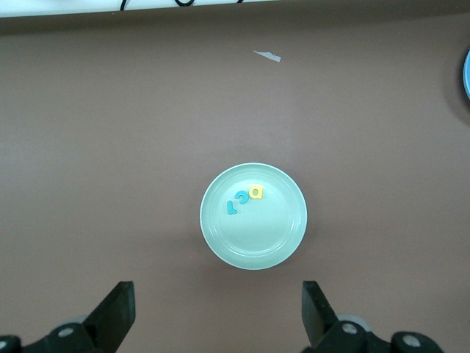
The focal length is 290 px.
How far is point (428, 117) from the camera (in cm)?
54.0
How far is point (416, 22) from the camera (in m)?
0.54
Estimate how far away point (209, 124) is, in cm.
55.3
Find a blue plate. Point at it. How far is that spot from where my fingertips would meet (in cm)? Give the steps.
Where the fingertips would meet: pixel (219, 287), depth ≈ 16.4 cm
Blue plate: pixel (253, 207), depth ≈ 54.4 cm
Ahead = object depth − fingertip depth = 54.4 − 16.4 = 38.0 cm
Right of the fingertips ≈ 4.2 cm
Down from the fingertips ≈ -0.9 cm
Straight-line distance = √(ahead² + right² + down²) = √(38.0² + 4.2² + (-0.9)²) = 38.2 cm
